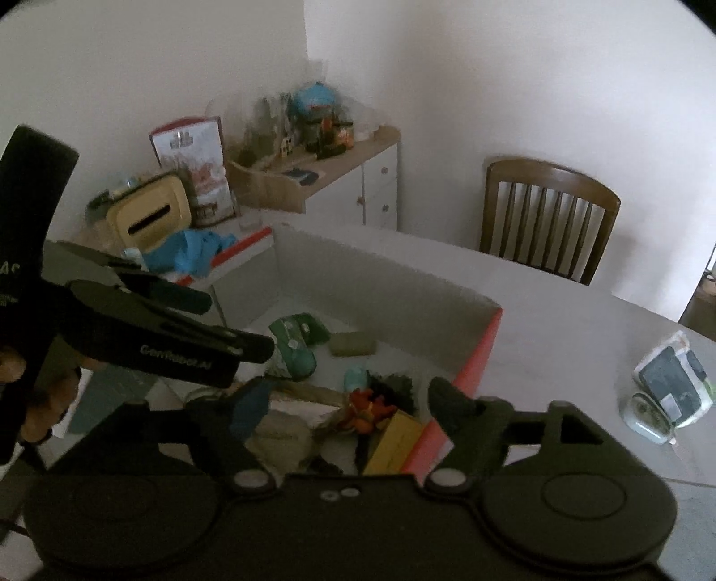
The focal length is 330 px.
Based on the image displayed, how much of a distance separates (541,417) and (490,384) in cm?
26.1

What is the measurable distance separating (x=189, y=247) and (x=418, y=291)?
387 mm

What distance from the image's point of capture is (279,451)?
0.242 meters

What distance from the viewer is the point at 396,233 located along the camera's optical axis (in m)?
0.553

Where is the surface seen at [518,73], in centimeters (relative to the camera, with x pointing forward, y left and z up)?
(72.5, -50.2, 69.1)

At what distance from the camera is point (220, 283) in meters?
0.342

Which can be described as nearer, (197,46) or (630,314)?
(630,314)

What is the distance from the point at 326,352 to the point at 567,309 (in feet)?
1.077

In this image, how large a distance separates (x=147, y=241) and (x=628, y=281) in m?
1.452

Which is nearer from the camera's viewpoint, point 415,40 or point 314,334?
point 314,334

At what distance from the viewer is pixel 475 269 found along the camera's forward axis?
1.530ft

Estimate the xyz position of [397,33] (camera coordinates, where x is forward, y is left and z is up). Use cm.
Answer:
(80.0, -15.1, 87.1)

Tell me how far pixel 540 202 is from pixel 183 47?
3.626ft

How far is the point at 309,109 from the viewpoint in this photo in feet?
3.102

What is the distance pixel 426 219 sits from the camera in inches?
47.03

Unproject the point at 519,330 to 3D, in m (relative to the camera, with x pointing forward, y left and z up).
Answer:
(0.369, -0.205, -0.031)

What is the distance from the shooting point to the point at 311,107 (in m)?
0.945

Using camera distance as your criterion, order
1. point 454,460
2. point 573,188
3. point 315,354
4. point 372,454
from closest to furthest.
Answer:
point 454,460, point 372,454, point 315,354, point 573,188

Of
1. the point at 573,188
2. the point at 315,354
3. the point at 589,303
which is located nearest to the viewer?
the point at 315,354

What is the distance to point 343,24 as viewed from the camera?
0.839m

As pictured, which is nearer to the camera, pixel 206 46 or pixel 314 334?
pixel 314 334

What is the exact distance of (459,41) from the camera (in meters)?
0.739

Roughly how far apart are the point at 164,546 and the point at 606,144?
3.884 ft
